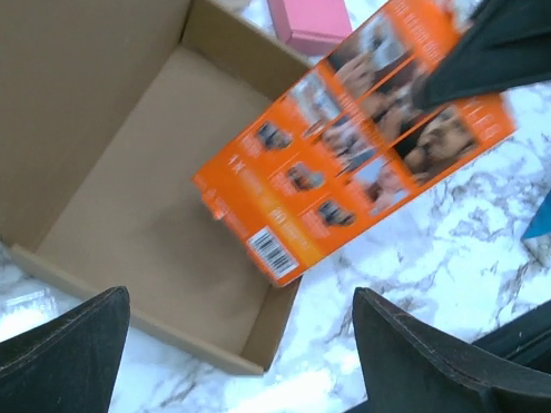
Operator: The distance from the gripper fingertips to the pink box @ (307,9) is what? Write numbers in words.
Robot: Forty-one centimetres
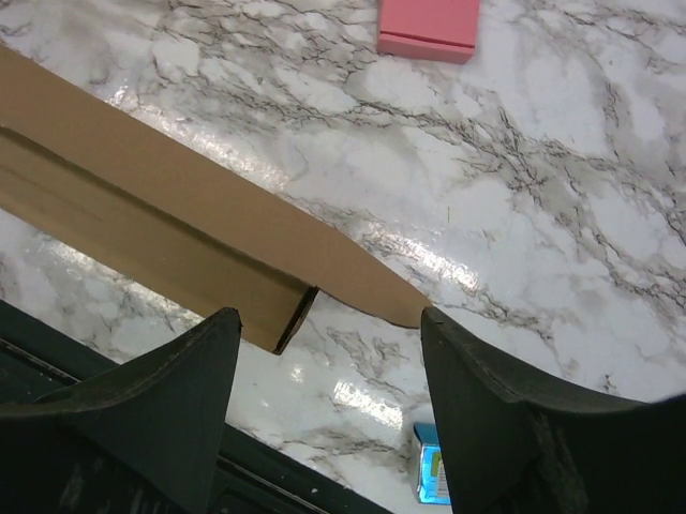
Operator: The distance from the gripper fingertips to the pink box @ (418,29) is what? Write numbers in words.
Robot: Twenty-nine centimetres
